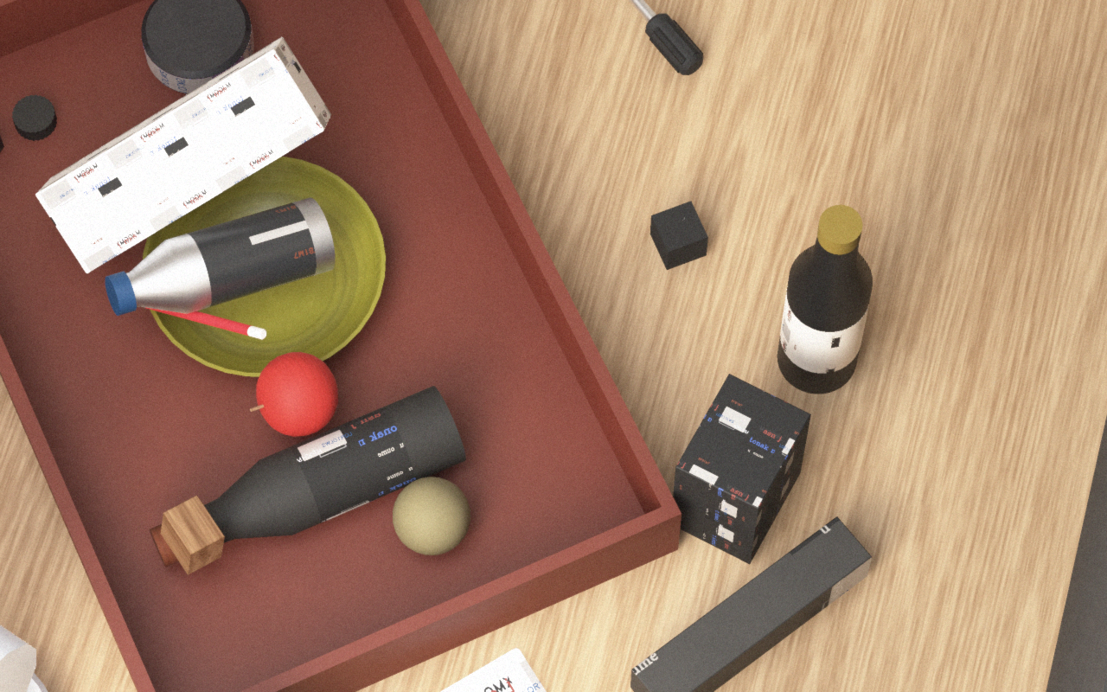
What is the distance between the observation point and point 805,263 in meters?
2.346

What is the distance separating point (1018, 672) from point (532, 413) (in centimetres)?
40.4

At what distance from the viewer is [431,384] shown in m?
2.487

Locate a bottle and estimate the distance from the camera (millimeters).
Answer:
[826,306], 2351 millimeters

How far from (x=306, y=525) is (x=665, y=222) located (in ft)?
1.175

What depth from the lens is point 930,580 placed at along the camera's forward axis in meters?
2.428

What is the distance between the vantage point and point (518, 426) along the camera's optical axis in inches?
97.39

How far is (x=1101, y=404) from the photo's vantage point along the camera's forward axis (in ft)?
8.146

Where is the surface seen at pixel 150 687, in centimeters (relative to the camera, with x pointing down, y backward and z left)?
(23.8, -231.8, 28.0)

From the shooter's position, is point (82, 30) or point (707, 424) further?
point (82, 30)

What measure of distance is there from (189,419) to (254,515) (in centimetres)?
12.0

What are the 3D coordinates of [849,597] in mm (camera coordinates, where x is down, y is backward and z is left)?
(183, -2423, -216)

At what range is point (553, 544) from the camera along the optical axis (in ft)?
7.993

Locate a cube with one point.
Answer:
[679,235]

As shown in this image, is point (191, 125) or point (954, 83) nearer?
point (191, 125)

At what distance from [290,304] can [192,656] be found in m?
0.283

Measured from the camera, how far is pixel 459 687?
94.31 inches

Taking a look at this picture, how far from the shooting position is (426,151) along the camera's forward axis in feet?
8.414
